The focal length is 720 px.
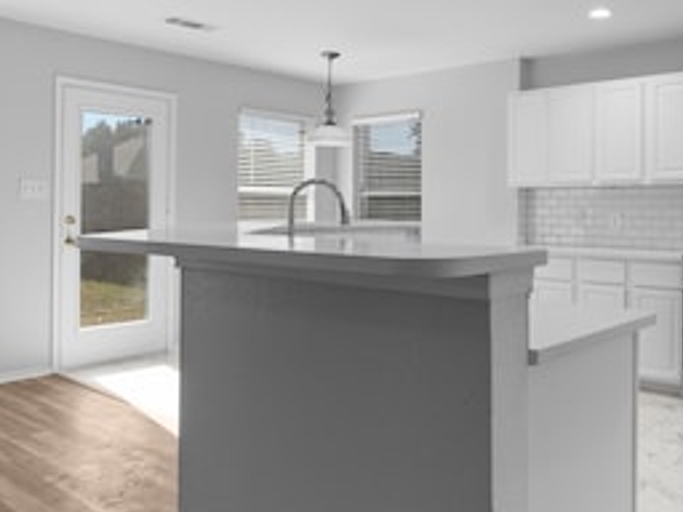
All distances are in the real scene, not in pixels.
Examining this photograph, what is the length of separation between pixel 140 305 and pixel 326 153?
2.40 metres

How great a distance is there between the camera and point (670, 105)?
15.3 feet

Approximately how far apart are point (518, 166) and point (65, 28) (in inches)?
137

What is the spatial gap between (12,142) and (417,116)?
327 centimetres

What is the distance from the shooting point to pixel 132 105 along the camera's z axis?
5.86 meters

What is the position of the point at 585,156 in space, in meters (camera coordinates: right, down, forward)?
(1.85, -0.75, 5.16)

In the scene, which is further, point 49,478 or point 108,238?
point 49,478

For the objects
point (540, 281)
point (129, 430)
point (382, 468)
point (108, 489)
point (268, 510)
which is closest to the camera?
point (382, 468)

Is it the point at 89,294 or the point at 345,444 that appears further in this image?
the point at 89,294

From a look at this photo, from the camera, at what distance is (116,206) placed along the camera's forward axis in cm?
587

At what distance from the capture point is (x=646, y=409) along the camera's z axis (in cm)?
426

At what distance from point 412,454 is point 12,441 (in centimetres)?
321

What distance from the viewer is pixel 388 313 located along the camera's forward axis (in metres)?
1.49

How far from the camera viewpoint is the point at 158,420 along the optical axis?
4405mm

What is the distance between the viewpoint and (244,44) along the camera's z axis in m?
5.66

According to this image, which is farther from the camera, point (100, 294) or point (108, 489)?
point (100, 294)

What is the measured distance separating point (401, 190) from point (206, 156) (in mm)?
1845

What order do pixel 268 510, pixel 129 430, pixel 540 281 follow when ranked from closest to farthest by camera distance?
pixel 268 510, pixel 129 430, pixel 540 281

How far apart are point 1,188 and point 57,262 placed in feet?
2.11

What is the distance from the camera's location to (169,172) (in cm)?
609

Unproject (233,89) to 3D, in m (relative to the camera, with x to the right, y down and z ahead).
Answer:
(-0.90, -1.47, 6.47)

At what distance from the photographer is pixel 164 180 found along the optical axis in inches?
239

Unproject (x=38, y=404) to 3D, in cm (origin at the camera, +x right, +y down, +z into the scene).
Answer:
(-180, 89, 476)
